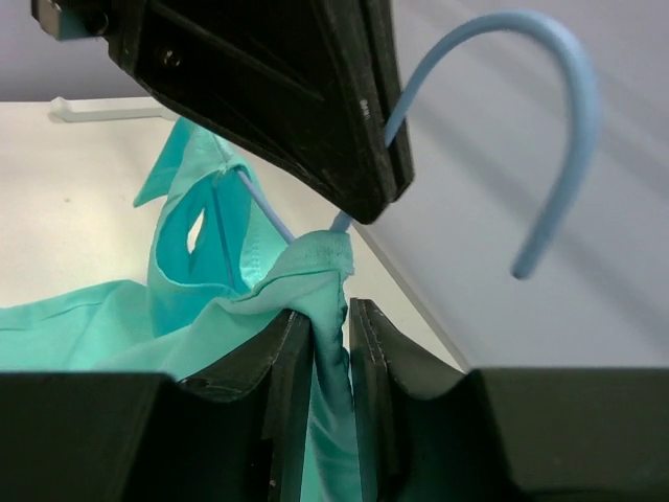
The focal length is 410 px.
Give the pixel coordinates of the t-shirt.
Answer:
(210, 315)

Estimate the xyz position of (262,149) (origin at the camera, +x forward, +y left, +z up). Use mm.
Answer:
(122, 20, 30)

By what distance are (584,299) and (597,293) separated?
0.055 feet

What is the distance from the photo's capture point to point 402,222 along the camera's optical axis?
0.70 meters

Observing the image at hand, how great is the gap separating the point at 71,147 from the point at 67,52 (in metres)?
0.17

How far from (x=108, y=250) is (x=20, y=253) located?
0.09m

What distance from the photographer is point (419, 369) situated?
0.08 m

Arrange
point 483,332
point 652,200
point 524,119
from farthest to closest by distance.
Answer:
point 483,332
point 524,119
point 652,200

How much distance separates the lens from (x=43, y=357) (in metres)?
0.41

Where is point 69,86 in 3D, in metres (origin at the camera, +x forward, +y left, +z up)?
(0.693, 0.445, 0.278)

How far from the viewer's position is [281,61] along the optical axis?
0.351 feet

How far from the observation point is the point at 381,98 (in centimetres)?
12.0

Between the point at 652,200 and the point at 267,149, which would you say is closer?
the point at 267,149

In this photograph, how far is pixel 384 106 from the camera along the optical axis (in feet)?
0.40

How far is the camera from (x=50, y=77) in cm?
66.8

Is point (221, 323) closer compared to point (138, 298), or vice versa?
point (221, 323)

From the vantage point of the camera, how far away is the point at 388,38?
0.12 metres

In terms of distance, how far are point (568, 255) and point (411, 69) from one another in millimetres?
352
